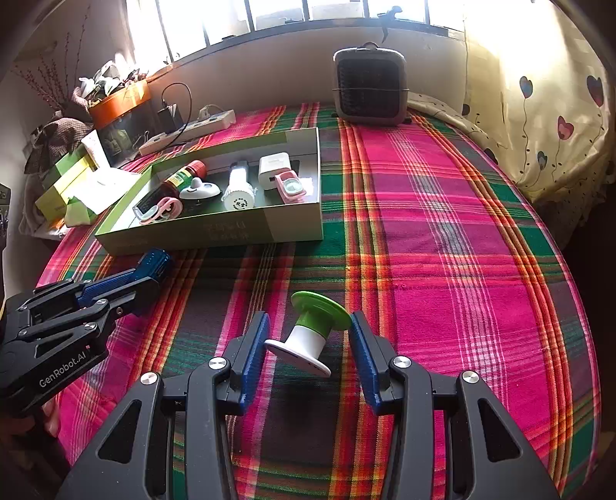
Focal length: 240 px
Depth of the spot at (299, 246) from the viewer?
[A] 359 mm [B] 175 mm

B

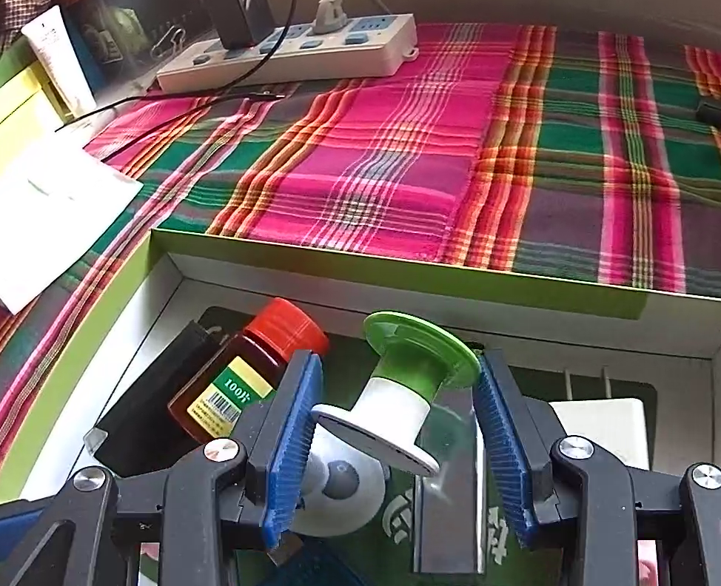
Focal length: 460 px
Depth of the spot at (564, 149) from the viewer?
[A] 108 mm [B] 437 mm [C] 217 mm

C

